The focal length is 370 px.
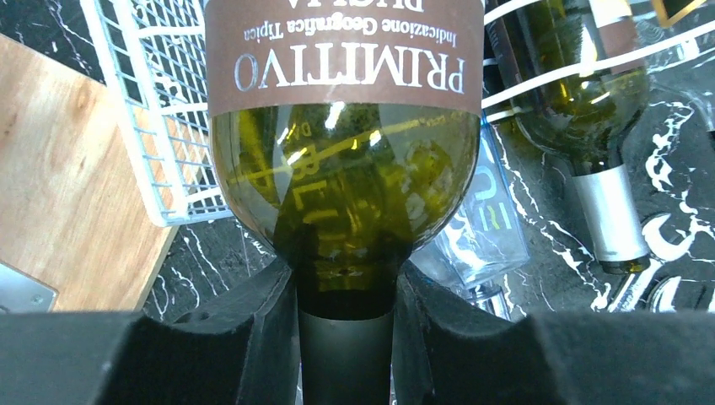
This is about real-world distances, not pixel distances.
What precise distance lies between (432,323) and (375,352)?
43 millimetres

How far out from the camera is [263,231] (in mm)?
98

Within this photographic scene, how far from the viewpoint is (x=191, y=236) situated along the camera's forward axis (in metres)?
0.302

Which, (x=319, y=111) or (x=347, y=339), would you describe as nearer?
(x=319, y=111)

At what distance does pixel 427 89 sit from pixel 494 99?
0.347 feet

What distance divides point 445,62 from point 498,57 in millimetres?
179

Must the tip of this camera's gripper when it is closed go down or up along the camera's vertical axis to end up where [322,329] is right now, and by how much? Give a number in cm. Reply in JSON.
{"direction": "down", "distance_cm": 1.7}

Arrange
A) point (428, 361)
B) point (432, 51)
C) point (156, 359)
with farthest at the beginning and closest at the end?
point (432, 51)
point (428, 361)
point (156, 359)

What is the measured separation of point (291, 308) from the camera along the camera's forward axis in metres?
0.101

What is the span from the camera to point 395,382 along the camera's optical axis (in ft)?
0.344

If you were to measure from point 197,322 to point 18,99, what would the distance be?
1.166 feet

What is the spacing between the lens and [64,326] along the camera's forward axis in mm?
33

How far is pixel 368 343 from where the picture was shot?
10.4 centimetres

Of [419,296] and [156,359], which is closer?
[156,359]

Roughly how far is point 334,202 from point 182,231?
257 millimetres

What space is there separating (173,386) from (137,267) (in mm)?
295

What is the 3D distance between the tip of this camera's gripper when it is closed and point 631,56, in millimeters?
167

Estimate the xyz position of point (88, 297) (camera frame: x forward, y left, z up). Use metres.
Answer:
(0.297, 0.216, -0.075)

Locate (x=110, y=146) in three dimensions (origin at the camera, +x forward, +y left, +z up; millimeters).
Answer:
(292, 195, 48)

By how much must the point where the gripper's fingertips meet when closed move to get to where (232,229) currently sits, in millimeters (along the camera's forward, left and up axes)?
(150, 95, -2)

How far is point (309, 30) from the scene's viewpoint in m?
0.078

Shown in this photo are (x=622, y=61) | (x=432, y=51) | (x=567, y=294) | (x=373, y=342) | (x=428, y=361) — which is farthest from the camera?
(x=567, y=294)

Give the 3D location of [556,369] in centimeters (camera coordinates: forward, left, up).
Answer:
(3.1, -1.8, -1.4)

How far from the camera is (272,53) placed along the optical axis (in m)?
0.080

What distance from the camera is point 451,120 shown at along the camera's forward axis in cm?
9.0

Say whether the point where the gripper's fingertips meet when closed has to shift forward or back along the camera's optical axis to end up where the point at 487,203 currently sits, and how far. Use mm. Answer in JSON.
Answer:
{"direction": "forward", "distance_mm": 65}
